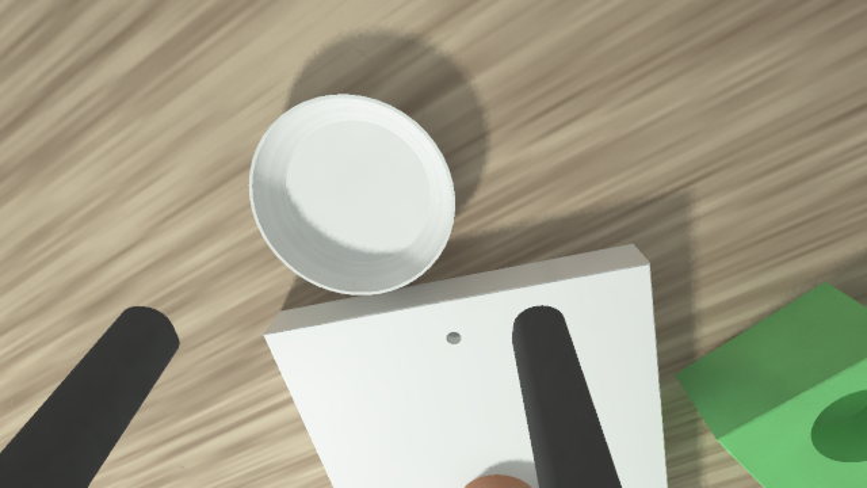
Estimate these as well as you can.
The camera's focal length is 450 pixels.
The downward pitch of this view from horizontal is 67 deg.
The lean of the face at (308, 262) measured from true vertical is 39 deg.
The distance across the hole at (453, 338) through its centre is 6mm.
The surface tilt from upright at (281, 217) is 45 deg.
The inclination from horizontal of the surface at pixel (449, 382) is 0 deg.
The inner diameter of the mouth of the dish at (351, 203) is 75mm.
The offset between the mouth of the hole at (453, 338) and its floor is 5mm.
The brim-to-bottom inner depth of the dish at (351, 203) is 11mm.
